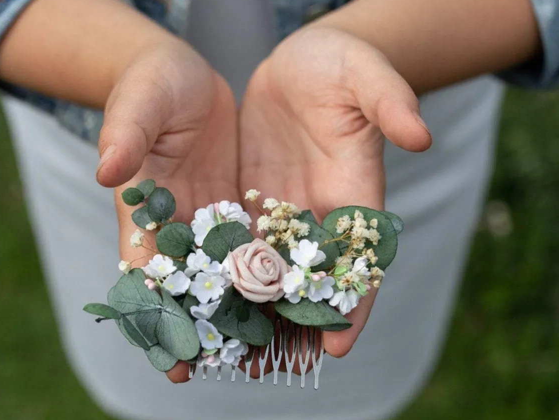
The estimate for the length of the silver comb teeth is 6.1 cm.
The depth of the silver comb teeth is 55.0 cm.
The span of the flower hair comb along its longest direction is 13.3 cm.
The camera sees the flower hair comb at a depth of 52.9 cm.
